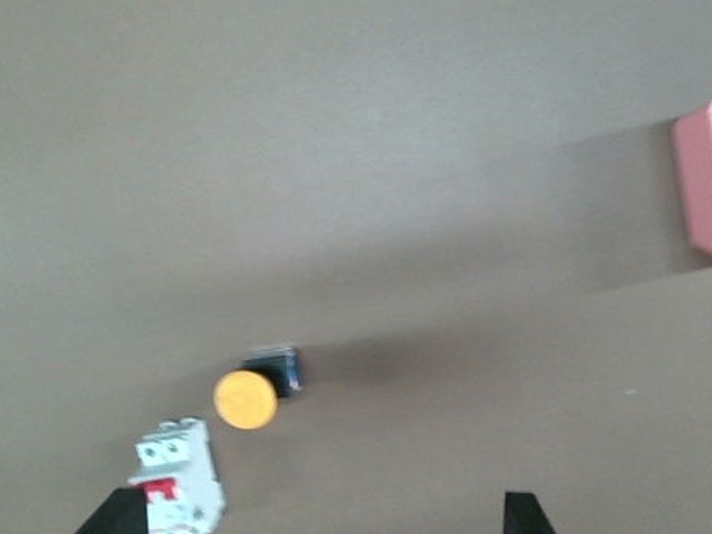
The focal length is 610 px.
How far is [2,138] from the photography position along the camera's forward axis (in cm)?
45.7

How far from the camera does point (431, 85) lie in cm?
43.4

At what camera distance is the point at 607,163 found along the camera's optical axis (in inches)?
17.04

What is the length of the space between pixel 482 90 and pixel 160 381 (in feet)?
1.07

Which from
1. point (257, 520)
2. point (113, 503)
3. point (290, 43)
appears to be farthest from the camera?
point (257, 520)

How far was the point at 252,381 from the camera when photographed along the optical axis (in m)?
0.39

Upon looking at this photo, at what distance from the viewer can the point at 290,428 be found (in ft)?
1.53

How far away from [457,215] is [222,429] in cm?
24.4

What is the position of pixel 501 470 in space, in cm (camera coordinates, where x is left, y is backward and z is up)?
(-11.3, -46.0, -15.8)

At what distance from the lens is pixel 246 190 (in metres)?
0.45

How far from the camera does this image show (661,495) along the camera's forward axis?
1.492 ft

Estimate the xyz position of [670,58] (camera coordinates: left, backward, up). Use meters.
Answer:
(-0.222, -0.423, 0.147)

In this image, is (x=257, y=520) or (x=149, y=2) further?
(x=257, y=520)

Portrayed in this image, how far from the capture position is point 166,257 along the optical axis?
1.505ft

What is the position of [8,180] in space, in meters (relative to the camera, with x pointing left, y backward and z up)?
(0.260, -0.459, 0.064)

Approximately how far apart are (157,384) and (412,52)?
313 mm

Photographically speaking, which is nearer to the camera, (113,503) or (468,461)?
(113,503)

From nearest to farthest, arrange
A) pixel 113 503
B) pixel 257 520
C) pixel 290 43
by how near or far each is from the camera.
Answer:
pixel 113 503 < pixel 290 43 < pixel 257 520

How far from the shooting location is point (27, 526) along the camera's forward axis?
0.49 m

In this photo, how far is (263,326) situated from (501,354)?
0.18m

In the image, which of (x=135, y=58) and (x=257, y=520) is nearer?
(x=135, y=58)

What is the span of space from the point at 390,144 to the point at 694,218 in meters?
0.22

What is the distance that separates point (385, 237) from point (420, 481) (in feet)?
0.63
